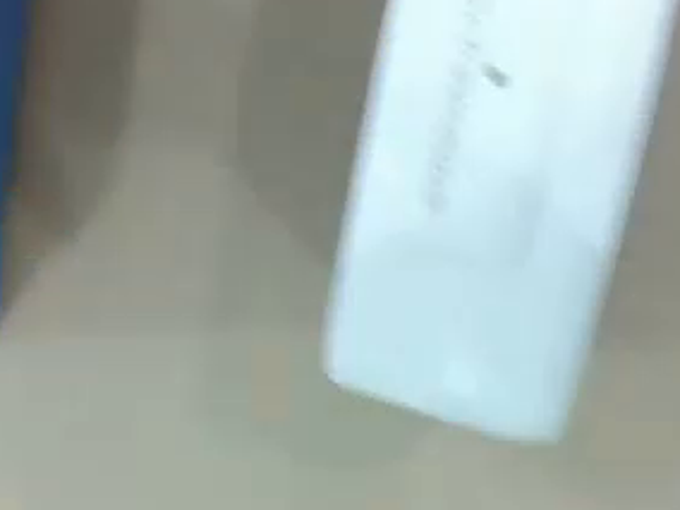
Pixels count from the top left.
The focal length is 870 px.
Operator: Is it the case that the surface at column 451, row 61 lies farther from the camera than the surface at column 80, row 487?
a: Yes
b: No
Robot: b
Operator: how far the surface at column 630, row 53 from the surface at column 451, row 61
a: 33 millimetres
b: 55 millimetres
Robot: a
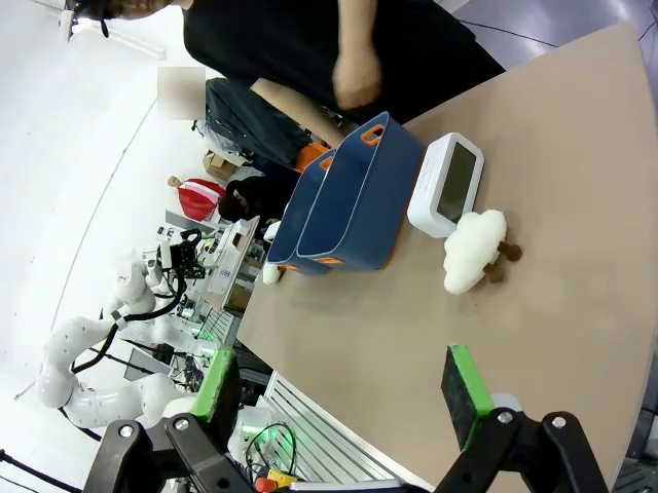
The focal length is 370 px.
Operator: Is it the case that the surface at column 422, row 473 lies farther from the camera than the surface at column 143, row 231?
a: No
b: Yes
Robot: a
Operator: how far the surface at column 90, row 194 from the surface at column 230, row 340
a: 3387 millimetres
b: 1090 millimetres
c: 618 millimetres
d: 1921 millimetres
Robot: a
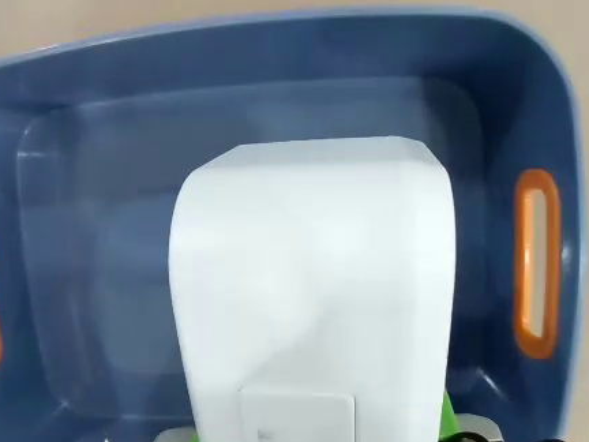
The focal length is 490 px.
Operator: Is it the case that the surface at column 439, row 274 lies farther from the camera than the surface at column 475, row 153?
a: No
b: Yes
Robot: a
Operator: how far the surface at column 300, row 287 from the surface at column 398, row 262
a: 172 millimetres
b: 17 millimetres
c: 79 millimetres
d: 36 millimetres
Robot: b
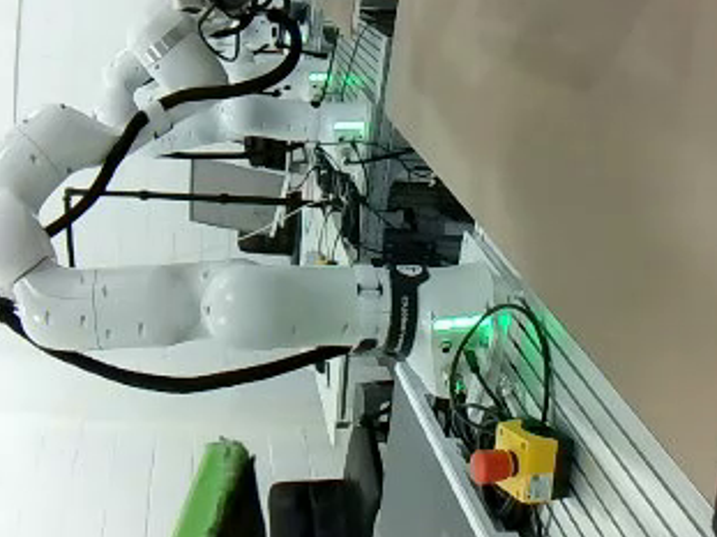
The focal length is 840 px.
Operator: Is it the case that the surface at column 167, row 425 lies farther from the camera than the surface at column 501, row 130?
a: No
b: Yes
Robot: b
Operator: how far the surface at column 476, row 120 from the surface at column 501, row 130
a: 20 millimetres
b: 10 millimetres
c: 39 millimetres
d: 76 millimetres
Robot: d
